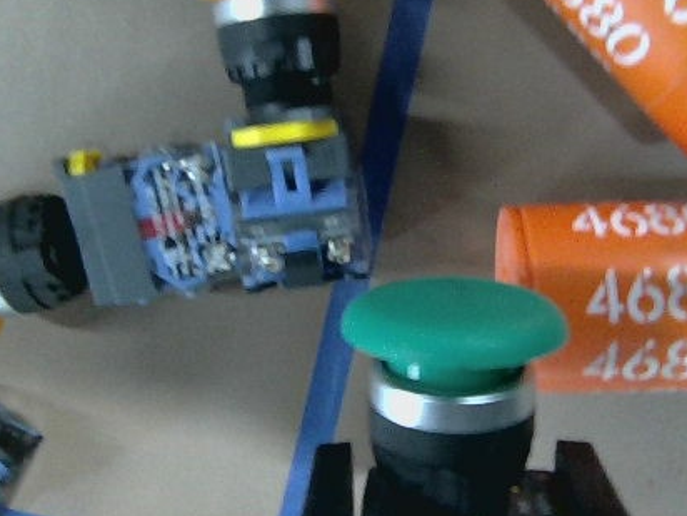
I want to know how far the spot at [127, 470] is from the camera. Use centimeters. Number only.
22.9
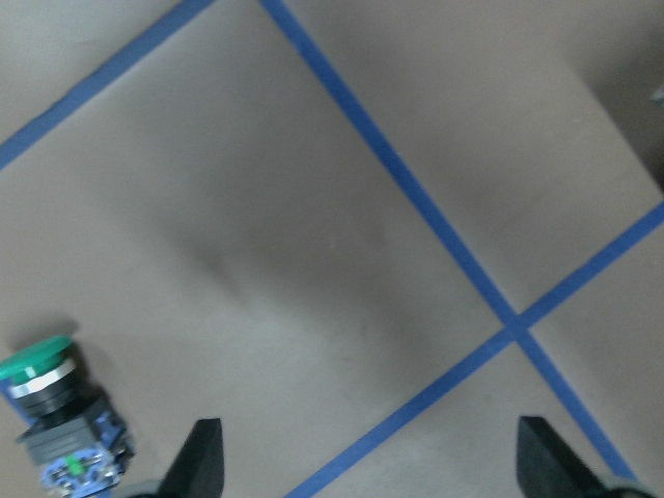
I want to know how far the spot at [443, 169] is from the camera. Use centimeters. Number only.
25.9
